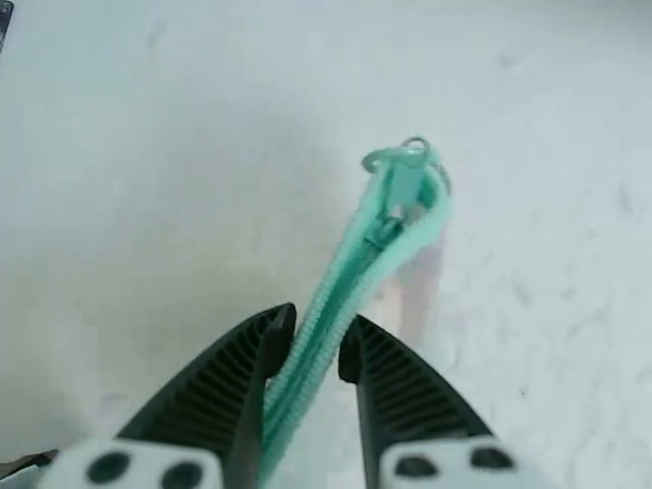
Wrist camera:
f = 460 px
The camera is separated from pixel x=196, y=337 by 30cm.
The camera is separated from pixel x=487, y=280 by 29cm.
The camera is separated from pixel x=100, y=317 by 31cm.
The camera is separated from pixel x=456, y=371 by 29cm.
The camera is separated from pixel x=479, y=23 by 31cm.
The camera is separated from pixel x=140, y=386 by 30cm.
